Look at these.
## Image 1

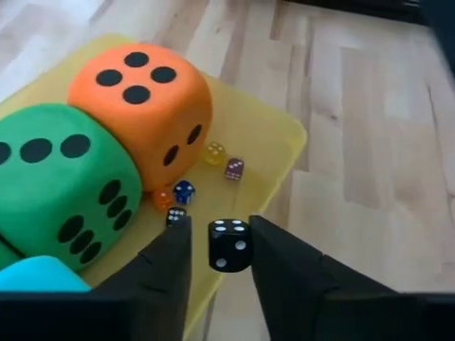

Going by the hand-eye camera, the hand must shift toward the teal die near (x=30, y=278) down.
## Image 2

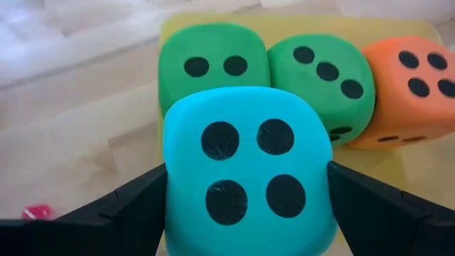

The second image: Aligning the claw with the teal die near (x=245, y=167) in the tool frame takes 0.4cm to the left and 0.9cm up.
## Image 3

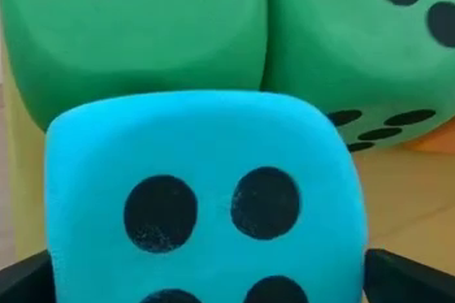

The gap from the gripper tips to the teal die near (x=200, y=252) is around 1.6cm.
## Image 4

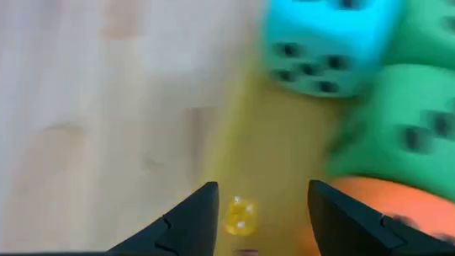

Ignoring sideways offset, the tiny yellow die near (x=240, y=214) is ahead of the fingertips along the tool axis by 8.4cm.
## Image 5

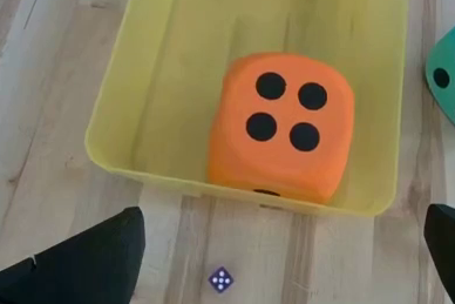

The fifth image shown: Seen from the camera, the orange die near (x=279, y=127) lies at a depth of 21.7cm.
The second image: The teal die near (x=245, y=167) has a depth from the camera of 9.3cm.
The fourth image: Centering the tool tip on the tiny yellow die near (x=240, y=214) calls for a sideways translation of 1.3cm to the left.
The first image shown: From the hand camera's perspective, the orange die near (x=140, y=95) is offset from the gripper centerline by 3.6cm up.
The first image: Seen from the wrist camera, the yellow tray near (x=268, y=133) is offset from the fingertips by 4.5cm to the right.
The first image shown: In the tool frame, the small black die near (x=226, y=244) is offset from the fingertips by 0.1cm to the right, 0.0cm down and 1.1cm back.
